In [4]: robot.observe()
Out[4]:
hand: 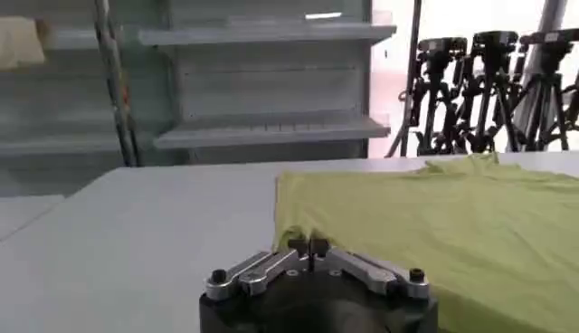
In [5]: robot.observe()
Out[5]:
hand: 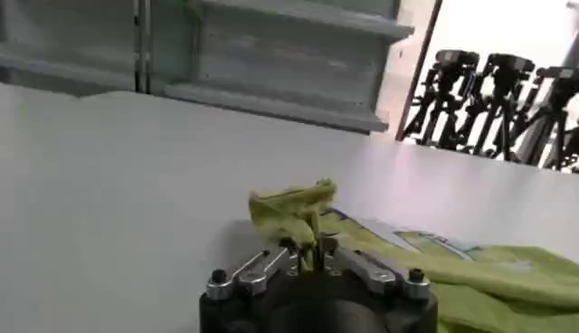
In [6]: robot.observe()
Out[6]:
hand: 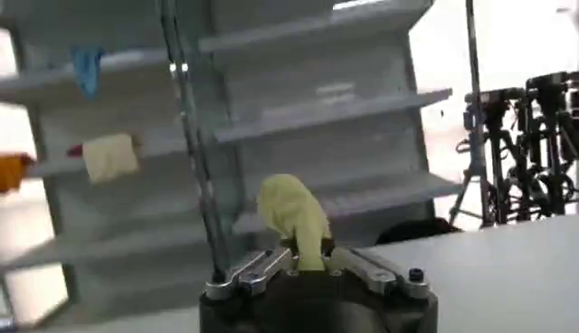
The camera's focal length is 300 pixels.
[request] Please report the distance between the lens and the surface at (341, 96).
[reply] Roughly 57.2 inches
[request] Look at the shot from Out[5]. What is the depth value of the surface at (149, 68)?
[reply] Roughly 41.4 inches
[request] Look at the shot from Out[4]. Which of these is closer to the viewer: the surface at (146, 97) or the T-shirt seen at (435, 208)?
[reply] The T-shirt seen at (435, 208)
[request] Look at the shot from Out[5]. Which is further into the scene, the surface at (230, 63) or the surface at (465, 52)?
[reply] The surface at (230, 63)
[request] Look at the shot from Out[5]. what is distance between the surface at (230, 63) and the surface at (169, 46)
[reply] Roughly 11.4 inches
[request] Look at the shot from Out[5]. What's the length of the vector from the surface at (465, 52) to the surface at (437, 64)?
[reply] Roughly 6.2 inches
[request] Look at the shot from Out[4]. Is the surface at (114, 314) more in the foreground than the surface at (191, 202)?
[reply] Yes
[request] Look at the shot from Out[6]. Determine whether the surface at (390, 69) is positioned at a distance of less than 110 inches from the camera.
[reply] Yes
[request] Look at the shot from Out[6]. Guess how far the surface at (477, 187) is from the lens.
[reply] Roughly 54.9 inches
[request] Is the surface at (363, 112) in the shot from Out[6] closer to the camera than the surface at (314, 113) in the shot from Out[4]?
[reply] Yes
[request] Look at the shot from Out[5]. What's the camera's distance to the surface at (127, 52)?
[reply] Roughly 56.9 inches
